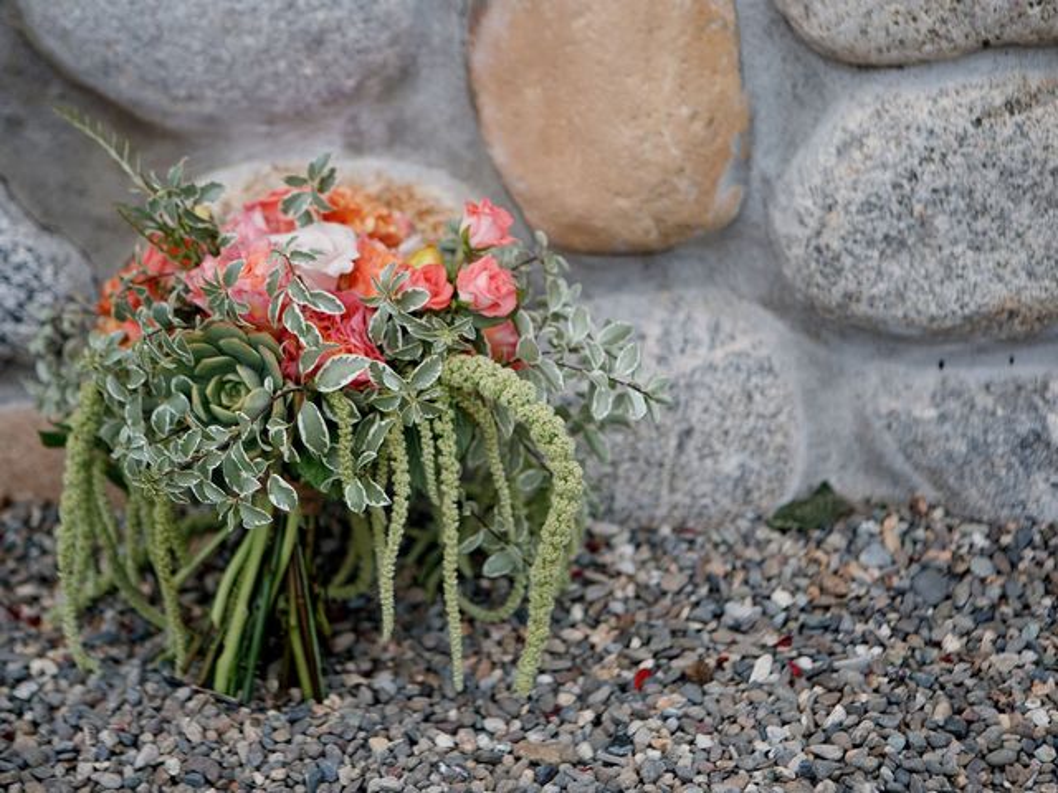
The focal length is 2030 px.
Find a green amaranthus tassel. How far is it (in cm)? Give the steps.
Position in the image: (561, 488)
Endpoints: (508, 369), (531, 686)
Size in pixels = √((531 - 508)² + (686 - 369)²) = 318 px
True size ≈ 21.1 cm
Depth = focal length × true size / size in pixels = 2030 × 21.1 / 318 = 134.7 cm
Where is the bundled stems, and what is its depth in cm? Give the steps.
Position in the image: (240, 610)
Endpoints: (222, 693), (262, 526)
Size in pixels = √((262 - 222)² + (693 - 526)²) = 172 px
True size ≈ 12.4 cm
Depth = focal length × true size / size in pixels = 2030 × 12.4 / 172 = 146.3 cm
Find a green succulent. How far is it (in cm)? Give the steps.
Position in the image: (230, 374)
Endpoints: (181, 362), (278, 390)
Size in pixels = √((278 - 181)² + (390 - 362)²) = 101 px
True size ≈ 6.8 cm
Depth = focal length × true size / size in pixels = 2030 × 6.8 / 101 = 136.7 cm
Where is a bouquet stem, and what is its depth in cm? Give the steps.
Position in the image: (263, 605)
Endpoints: (247, 701), (273, 522)
Size in pixels = √((273 - 247)² + (701 - 522)²) = 181 px
True size ≈ 13.1 cm
Depth = focal length × true size / size in pixels = 2030 × 13.1 / 181 = 146.9 cm
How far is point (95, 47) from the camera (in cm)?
151.8
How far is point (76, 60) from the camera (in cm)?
153.5
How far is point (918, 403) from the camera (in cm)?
155.9
